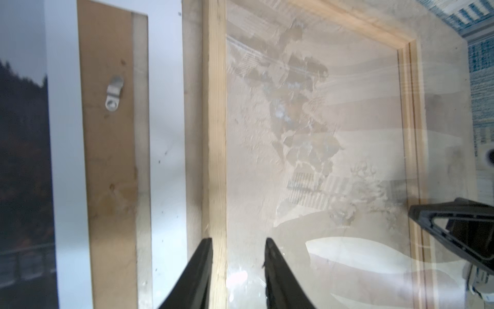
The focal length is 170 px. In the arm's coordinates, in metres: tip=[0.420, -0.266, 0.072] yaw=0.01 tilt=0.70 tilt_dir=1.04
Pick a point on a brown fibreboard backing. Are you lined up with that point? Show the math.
Brown fibreboard backing: pixel (109, 160)
Going straight down, the gripper lands at: (212, 225)
Error right in the image ≈ -0.071 m
Error up in the image ≈ 0.047 m
Image right, in the arm's axes = (cos(yaw), sin(yaw)) = (cos(0.01), sin(0.01)) = (1.000, 0.010)
Image up, in the arm's axes = (-sin(yaw), cos(yaw)) = (-0.010, 1.000)
Move = error right × image right + error up × image up = -0.071 × (1.000, 0.010) + 0.047 × (-0.010, 1.000) = (-0.071, 0.046) m
Target = tip + move = (0.420, -0.266) + (-0.071, 0.046) = (0.349, -0.220) m
Length of the move = √((-0.071)² + 0.046²) = 0.085 m
Lined up (within 0.02 m)? 0.085 ≥ 0.02, so no
